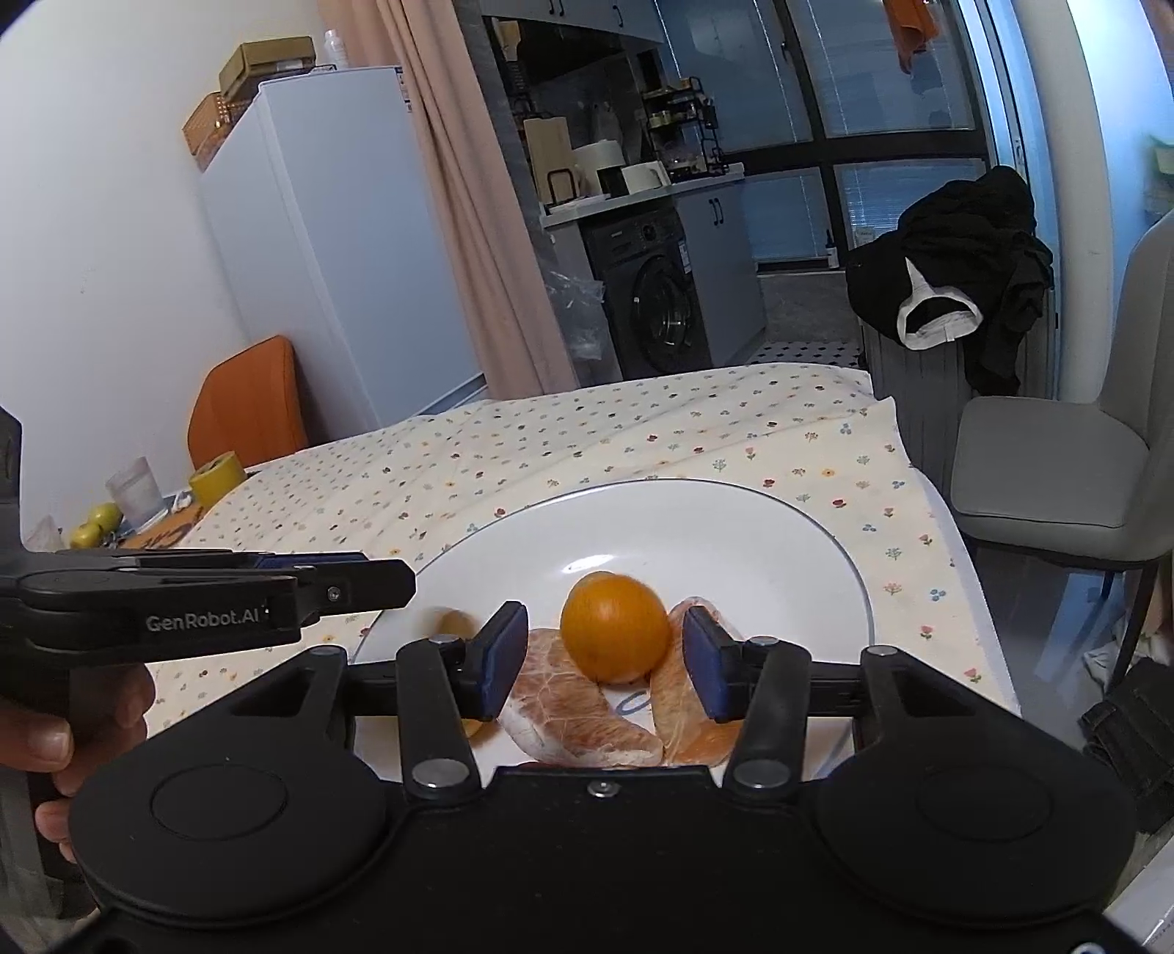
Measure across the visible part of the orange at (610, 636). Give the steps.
Real size: about 3.8 cm
Opposite edges: (590, 679), (639, 580)
Apparent size = sqrt((639 - 590)^2 + (679 - 580)^2) = 110 px
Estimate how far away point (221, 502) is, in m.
0.537
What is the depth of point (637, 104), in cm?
230.6
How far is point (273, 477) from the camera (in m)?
0.599
